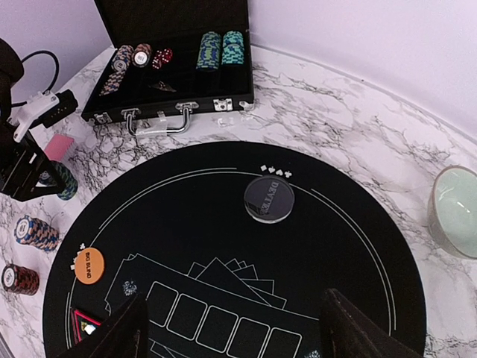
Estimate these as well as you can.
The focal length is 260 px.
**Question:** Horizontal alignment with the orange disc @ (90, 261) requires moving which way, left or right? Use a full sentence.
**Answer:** For alignment with the orange disc @ (90, 261), the direction of travel is left.

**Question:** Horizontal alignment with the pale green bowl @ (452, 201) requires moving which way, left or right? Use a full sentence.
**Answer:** For alignment with the pale green bowl @ (452, 201), the direction of travel is right.

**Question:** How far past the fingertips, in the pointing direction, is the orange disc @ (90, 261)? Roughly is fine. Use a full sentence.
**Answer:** In the pointing direction, the distance still to close between the jaws and the orange disc @ (90, 261) is 15 cm.

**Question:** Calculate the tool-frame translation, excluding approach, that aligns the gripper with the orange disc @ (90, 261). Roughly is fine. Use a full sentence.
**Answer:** Aligning the claw with the orange disc @ (90, 261) in the gripper's frame takes 18 cm left and 13 cm down.

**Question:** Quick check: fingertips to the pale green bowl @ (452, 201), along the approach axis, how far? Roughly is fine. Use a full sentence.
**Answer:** The fingertips would draw level with the pale green bowl @ (452, 201) after a forward move of 14 cm.

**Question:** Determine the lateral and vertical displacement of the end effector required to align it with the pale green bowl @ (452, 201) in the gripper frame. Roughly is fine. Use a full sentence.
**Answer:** The alignment correction needed for the pale green bowl @ (452, 201) in gripper coordinates is 28 cm right and 5 cm down.

